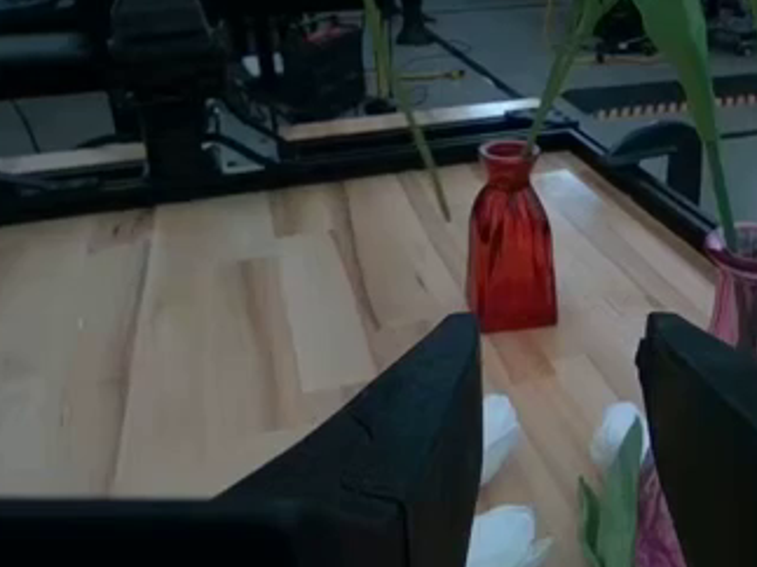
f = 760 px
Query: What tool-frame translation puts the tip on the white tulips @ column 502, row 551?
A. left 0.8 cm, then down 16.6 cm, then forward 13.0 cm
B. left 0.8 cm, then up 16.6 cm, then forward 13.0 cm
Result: A
